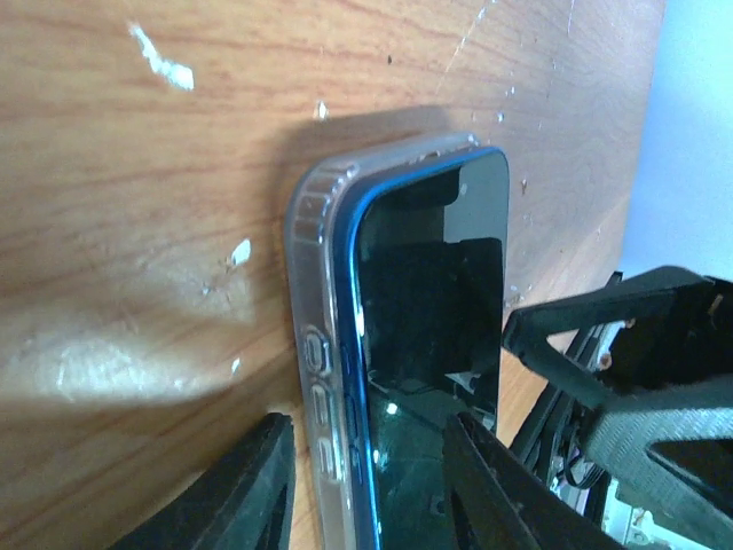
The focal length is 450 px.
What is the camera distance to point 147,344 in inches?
2.68

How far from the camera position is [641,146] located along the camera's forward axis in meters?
0.593

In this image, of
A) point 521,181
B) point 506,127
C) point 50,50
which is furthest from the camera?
point 521,181

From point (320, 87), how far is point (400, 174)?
23mm

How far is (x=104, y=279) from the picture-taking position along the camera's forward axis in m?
0.061

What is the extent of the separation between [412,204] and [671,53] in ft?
2.127

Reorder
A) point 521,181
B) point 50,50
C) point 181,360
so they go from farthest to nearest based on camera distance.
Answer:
1. point 521,181
2. point 181,360
3. point 50,50

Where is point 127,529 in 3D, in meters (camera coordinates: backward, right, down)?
(-0.071, -0.038, 0.041)

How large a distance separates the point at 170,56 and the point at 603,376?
0.189 meters

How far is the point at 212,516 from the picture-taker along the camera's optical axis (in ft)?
0.181

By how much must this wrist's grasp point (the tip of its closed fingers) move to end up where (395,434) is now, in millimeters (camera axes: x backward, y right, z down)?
(-5, 6, 1)

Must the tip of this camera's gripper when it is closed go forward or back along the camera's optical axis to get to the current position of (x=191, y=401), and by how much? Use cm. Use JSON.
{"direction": "back", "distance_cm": 1.8}

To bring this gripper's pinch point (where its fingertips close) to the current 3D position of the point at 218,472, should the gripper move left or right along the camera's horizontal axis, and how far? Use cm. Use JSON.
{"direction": "left", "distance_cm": 2.3}

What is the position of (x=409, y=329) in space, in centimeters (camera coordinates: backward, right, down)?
(-9.8, 1.0, 1.2)

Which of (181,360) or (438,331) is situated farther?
(438,331)

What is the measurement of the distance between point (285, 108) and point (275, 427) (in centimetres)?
5.9

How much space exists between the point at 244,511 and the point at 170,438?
0.070 ft

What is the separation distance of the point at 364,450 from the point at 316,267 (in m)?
0.041

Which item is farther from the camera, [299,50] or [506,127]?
[506,127]

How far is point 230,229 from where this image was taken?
7.7 cm

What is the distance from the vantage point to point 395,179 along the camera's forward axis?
87mm

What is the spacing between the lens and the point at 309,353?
9.0 cm

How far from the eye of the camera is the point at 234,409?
85 mm

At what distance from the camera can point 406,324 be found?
0.319 feet

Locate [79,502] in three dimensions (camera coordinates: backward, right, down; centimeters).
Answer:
(-6.4, -4.1, 3.3)

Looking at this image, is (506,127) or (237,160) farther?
(506,127)

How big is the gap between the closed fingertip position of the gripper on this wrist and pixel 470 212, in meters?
0.060
